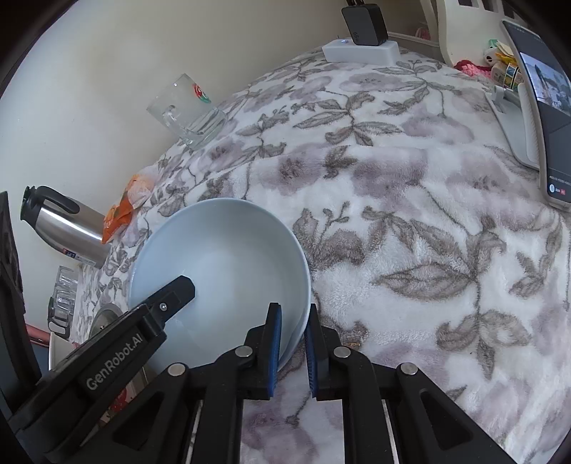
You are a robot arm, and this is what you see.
Input: How far does the spot at column 126, row 264 lie from the point of view of this shot in mm?
Output: 291 millimeters.
Input: the depth at the spot at column 430, row 361 in mm?
Output: 93 millimeters.
Input: Distance of the spot at column 168, row 250 relative to the spot at column 391, row 153 in mm?
Output: 179 millimeters.
Input: Estimate depth: the spot at column 391, row 153. (Unit: mm)
Output: 144 millimeters.
Input: Which one's nearer, the spot at column 105, row 197 or the spot at column 235, row 262?
Output: The spot at column 235, row 262.
Input: I'd like to know the distance between the spot at column 105, row 197 and the spot at column 430, row 361. (Unit: mm)
Output: 692 millimeters.
Input: how far apart the spot at column 359, row 89 and the spot at column 235, row 262
(Unit: mm)
Output: 233 millimeters.
